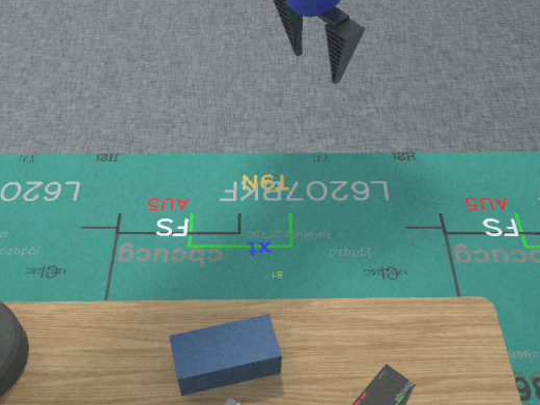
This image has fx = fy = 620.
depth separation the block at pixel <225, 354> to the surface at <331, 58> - 0.123 meters
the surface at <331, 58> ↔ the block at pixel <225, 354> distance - 0.327 meters
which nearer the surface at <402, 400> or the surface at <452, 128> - the surface at <402, 400>
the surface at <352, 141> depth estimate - 1.922 meters
